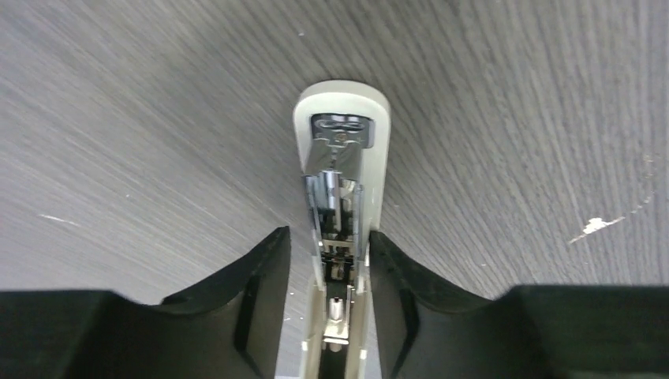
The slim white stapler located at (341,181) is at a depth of 0.103m.
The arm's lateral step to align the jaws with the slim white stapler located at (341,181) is 0.005m right.
